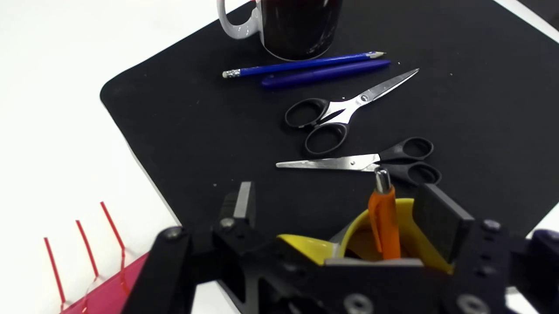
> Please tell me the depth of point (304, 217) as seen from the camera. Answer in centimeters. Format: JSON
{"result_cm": 25.9}
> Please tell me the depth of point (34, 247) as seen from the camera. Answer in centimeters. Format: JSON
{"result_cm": 25.7}
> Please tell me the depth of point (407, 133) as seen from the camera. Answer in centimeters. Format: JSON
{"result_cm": 29.0}
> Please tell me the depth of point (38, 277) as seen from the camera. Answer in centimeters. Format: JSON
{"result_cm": 24.8}
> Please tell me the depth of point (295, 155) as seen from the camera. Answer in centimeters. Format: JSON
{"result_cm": 28.1}
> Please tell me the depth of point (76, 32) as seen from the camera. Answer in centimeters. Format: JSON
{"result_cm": 35.1}
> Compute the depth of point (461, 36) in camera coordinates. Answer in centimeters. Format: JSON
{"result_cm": 33.6}
